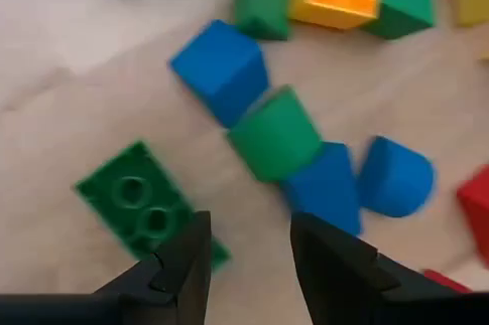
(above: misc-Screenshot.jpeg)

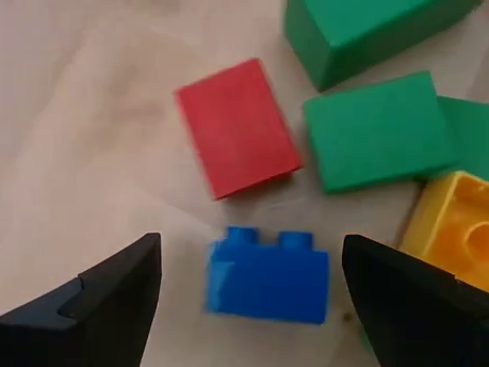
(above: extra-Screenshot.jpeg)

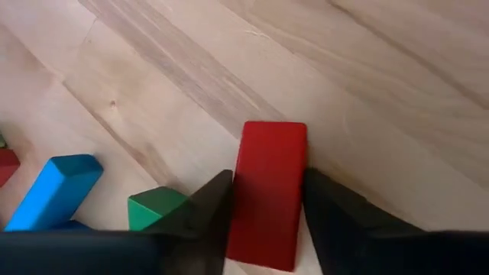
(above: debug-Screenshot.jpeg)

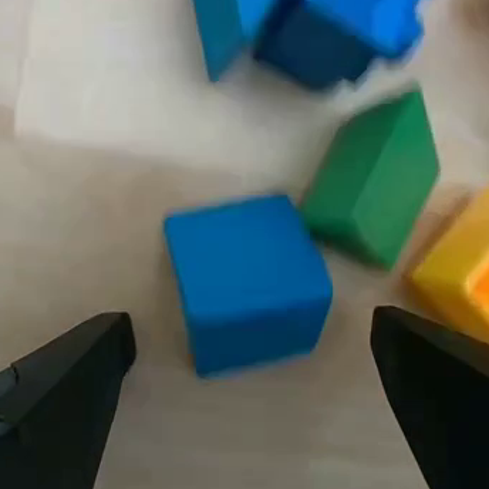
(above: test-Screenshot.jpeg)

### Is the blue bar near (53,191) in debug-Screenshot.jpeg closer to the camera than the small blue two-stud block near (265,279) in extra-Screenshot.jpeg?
no

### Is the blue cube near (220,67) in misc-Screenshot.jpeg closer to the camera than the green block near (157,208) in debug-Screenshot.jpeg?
no

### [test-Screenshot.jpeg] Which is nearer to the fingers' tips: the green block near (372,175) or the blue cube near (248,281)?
the blue cube

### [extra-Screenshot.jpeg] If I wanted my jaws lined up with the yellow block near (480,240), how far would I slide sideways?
6.3 centimeters to the right

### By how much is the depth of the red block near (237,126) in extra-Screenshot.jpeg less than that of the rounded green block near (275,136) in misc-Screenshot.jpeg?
3.4 centimeters

